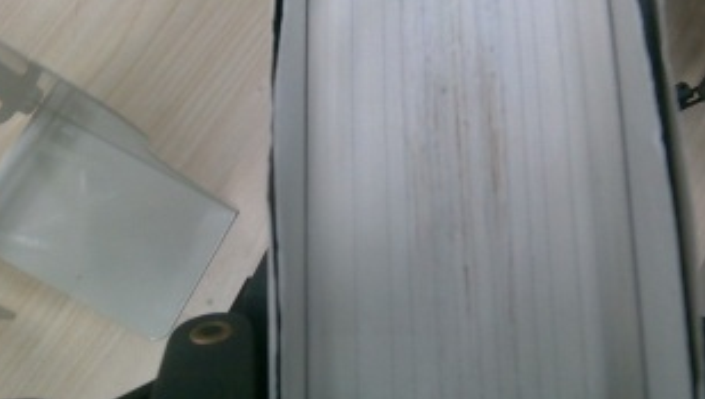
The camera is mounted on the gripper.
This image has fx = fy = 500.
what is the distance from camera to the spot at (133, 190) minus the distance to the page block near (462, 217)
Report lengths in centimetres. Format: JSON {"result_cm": 22.7}
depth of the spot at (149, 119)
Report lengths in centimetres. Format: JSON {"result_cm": 30.0}
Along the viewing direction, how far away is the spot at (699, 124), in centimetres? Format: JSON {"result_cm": 30.1}
